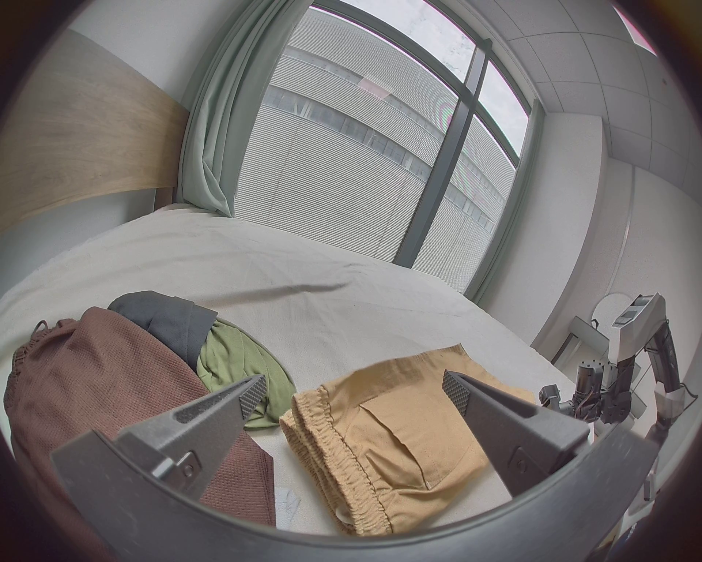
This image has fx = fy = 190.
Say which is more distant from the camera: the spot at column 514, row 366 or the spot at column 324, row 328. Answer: Measured from the camera, the farther of the spot at column 514, row 366 and the spot at column 324, row 328 is the spot at column 514, row 366.
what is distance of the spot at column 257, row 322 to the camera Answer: Measured from the camera, the spot at column 257, row 322 is 0.302m away.
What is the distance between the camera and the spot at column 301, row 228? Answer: In camera coordinates, the spot at column 301, row 228 has a depth of 1.121m.
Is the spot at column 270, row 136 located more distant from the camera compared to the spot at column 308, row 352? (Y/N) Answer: Y
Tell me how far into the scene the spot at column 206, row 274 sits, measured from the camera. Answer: The camera is separated from the spot at column 206, row 274 by 0.344m.
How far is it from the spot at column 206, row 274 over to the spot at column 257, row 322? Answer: The vector from the spot at column 206, row 274 to the spot at column 257, row 322 has a length of 0.174m.
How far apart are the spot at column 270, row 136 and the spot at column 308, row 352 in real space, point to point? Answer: The distance of the spot at column 270, row 136 from the spot at column 308, row 352 is about 1.096m.
